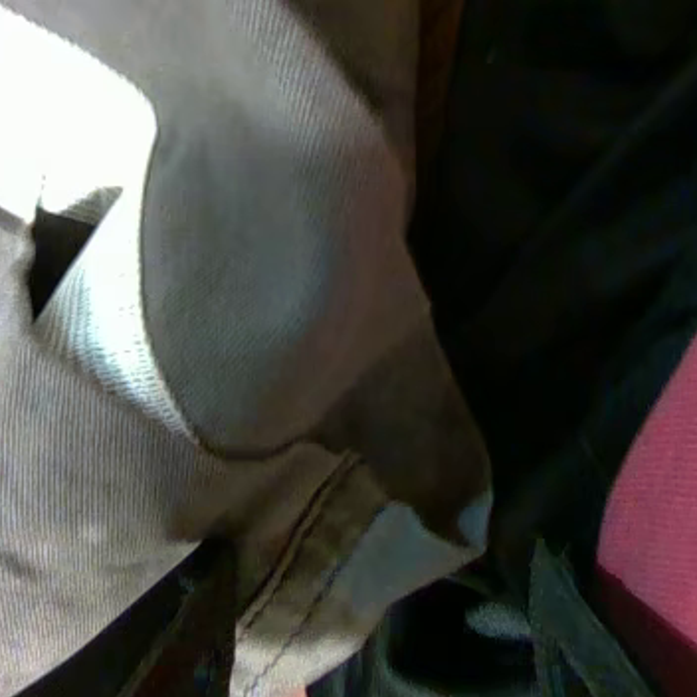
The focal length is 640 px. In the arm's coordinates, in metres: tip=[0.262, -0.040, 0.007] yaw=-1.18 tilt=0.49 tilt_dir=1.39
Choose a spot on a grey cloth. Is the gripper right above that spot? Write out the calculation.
Grey cloth: pixel (2, 458)
Going straight down, the gripper lands at: (378, 588)
Offset right in the picture ≈ -0.042 m
Offset up in the picture ≈ 0.023 m
Picture right, in the arm's axes = (cos(yaw), sin(yaw)) = (cos(-1.18), sin(-1.18)) = (0.381, -0.925)
Picture up, in the arm's axes = (-sin(yaw), cos(yaw)) = (0.925, 0.381)
Move = offset right × picture right + offset up × picture up = -0.042 × (0.381, -0.925) + 0.023 × (0.925, 0.381) = (0.005, 0.048) m
New position = tip + move = (0.262, -0.040) + (0.005, 0.048) = (0.267, 0.008) m
Length of the move = √(0.005² + 0.048²) = 0.048 m
Lined up (within 0.02 m)? 0.048 ≥ 0.02, so no
